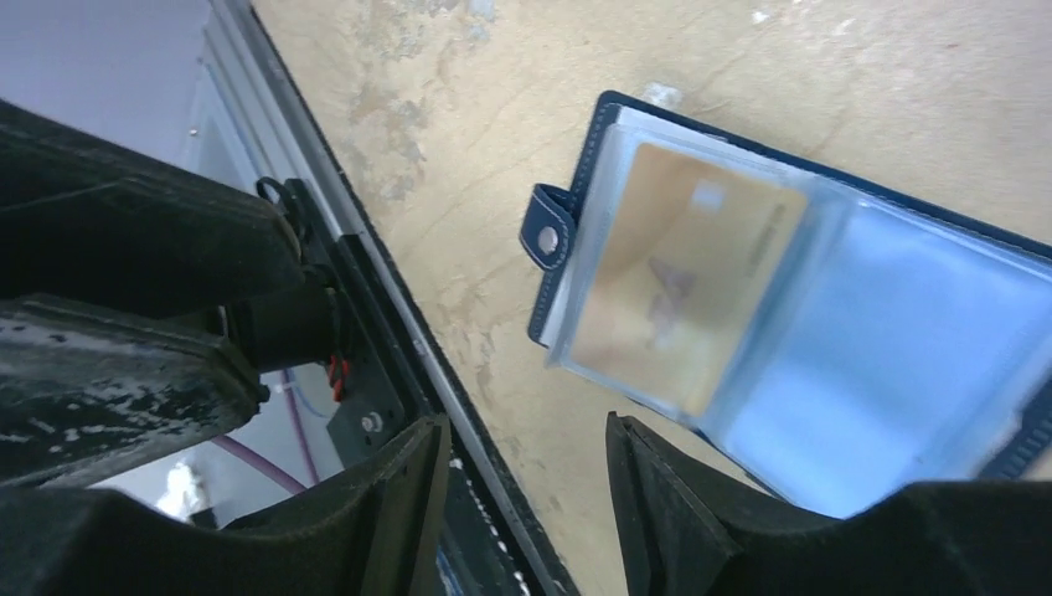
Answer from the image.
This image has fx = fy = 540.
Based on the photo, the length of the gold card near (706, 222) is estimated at 8.4 centimetres.
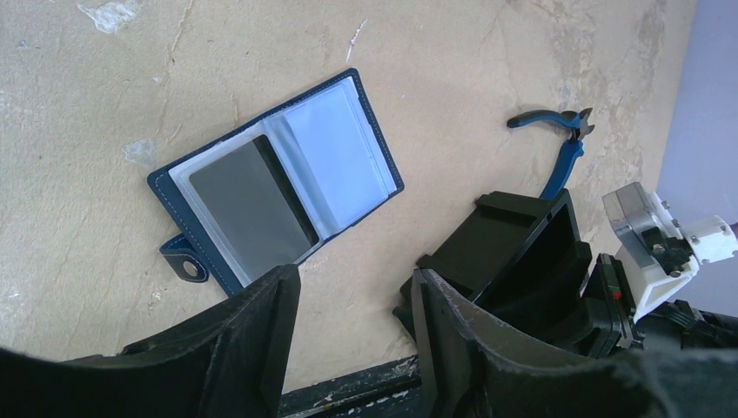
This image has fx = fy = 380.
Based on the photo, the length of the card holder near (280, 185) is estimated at 17.0 centimetres.
